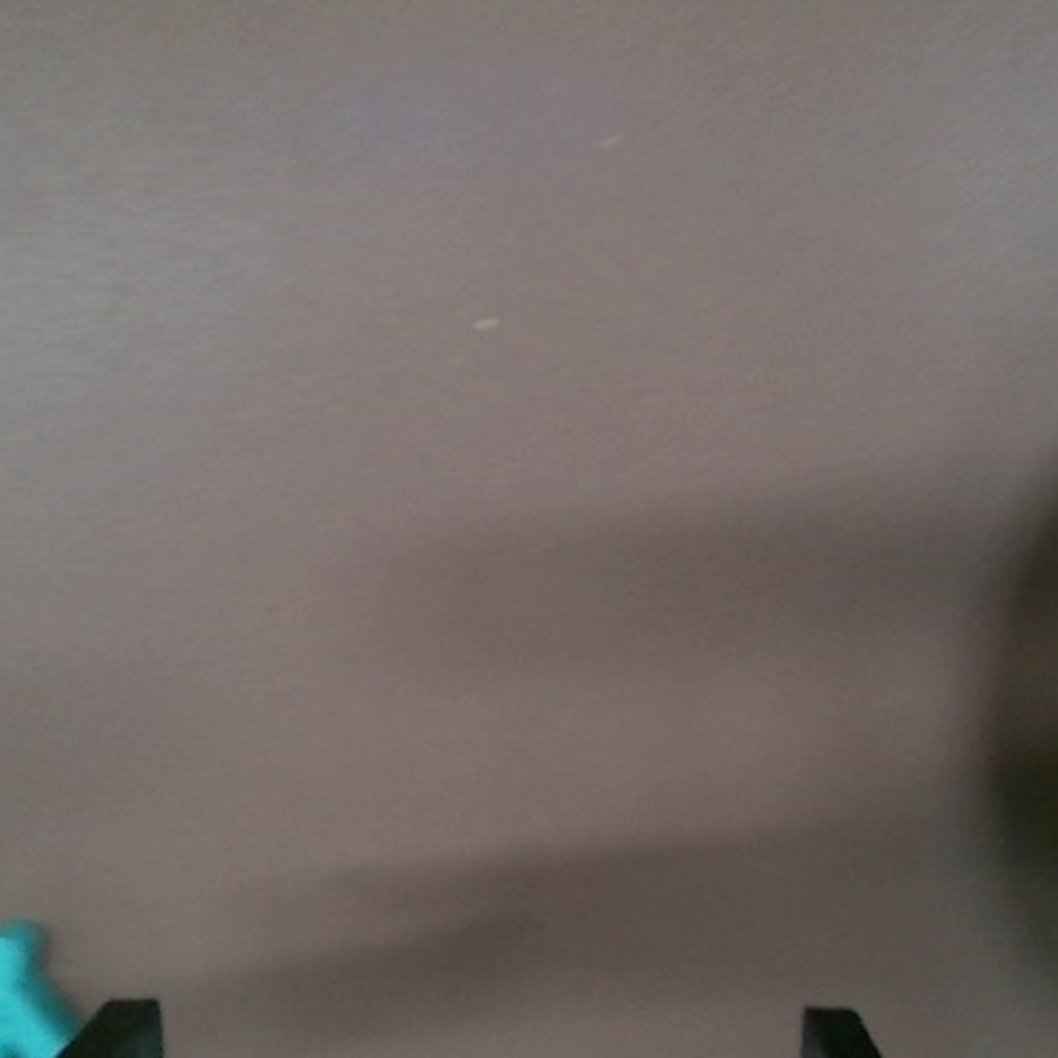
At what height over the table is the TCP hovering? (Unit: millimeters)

roughly 61 millimeters

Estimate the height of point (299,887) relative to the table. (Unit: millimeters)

roughly 0 millimeters

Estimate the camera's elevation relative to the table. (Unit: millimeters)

roughly 211 millimeters

